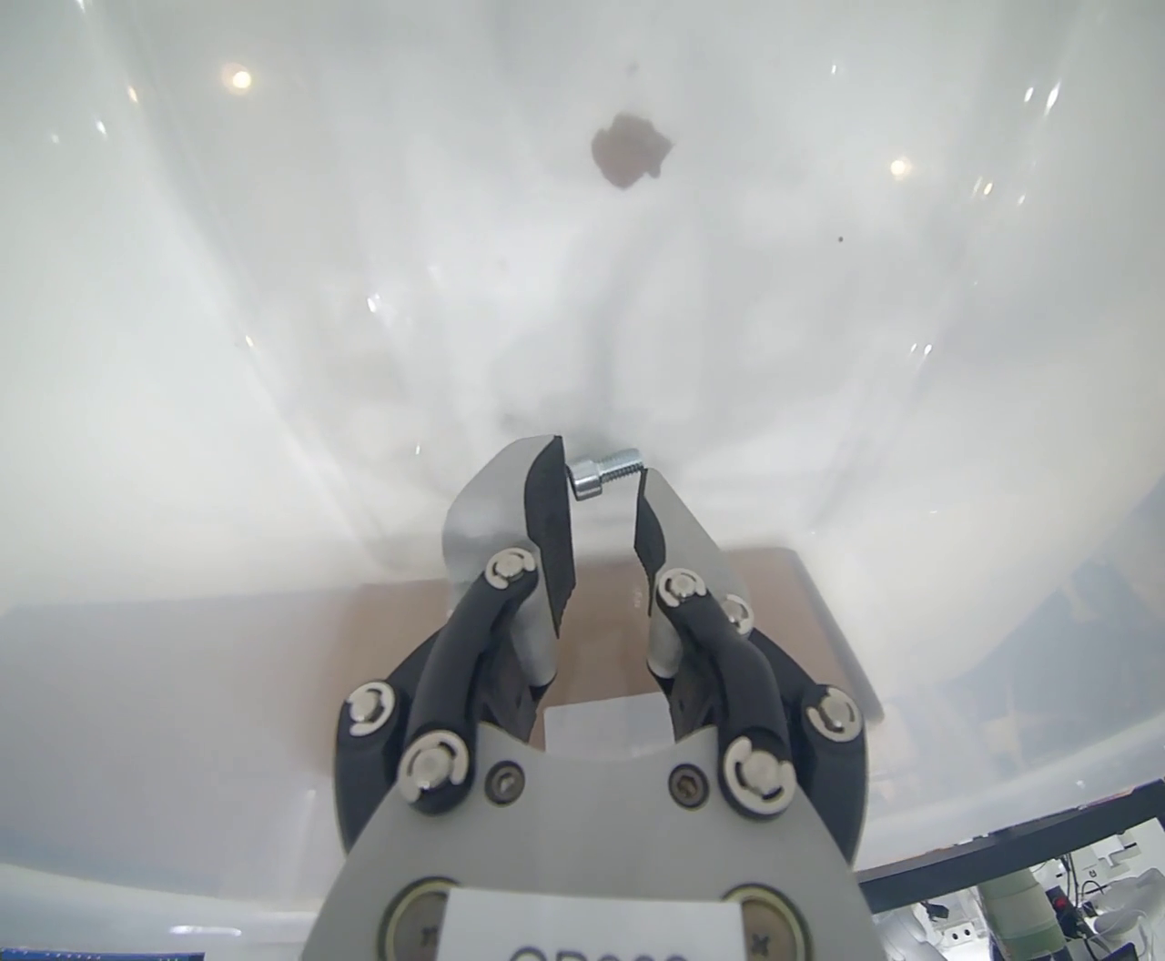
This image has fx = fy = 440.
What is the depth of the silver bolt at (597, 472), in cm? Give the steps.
Actual size ~ 2.3 cm
Edges: (570, 482), (642, 458)
Size in the image = sqrt((642 - 570)**2 + (482 - 458)**2) = 76 px
Depth = focal length * actual size / size in the image = 440 * 2.3 / 76 = 13.3 cm
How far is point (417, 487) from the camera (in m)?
0.128
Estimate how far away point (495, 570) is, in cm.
9.3
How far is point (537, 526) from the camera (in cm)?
10.8
